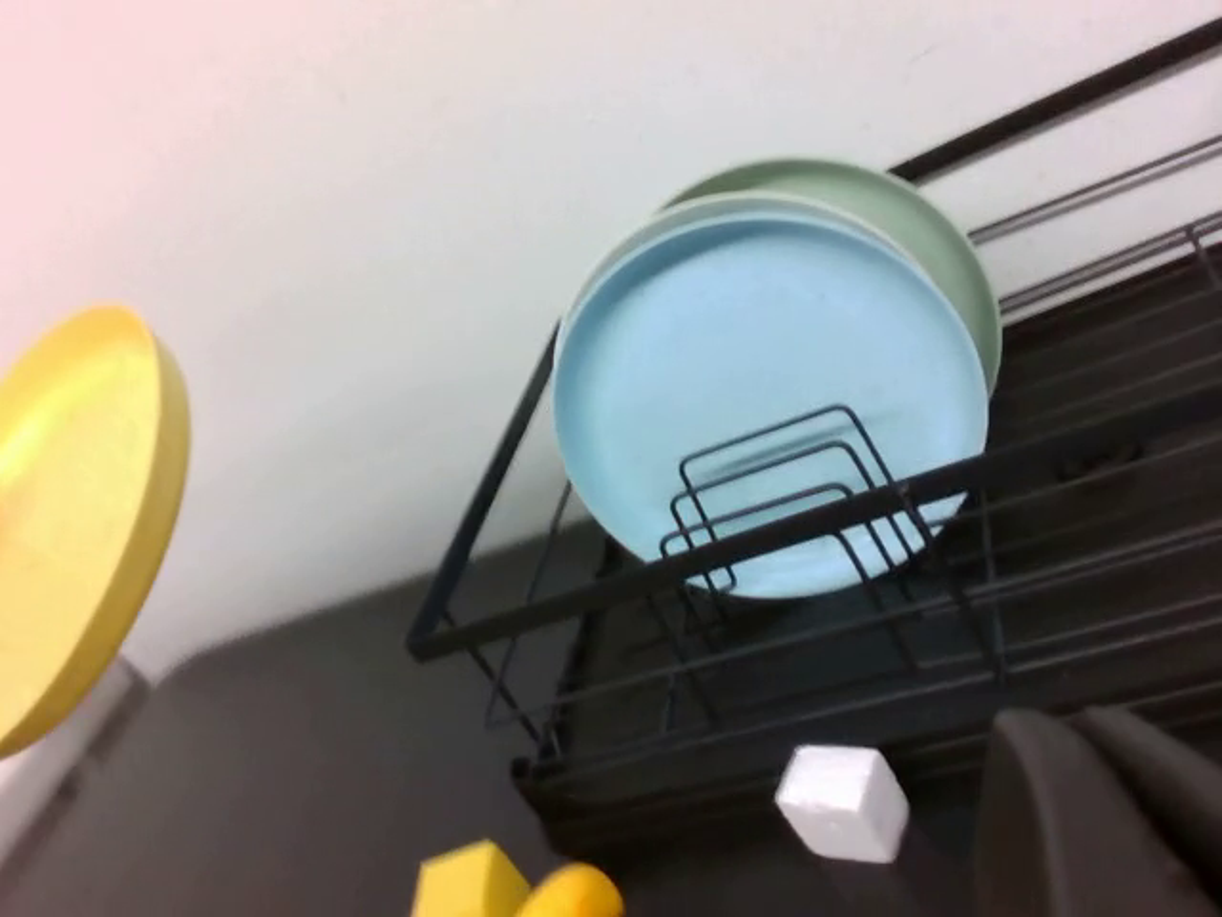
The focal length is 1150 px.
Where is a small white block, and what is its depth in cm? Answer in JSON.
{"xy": [842, 801], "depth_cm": 41.8}
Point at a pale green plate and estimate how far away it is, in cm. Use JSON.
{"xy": [867, 195], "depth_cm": 50.9}
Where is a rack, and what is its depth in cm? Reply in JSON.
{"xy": [1062, 593], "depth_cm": 46.3}
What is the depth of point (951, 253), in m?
0.506
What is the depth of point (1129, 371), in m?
0.552
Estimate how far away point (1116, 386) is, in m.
0.549
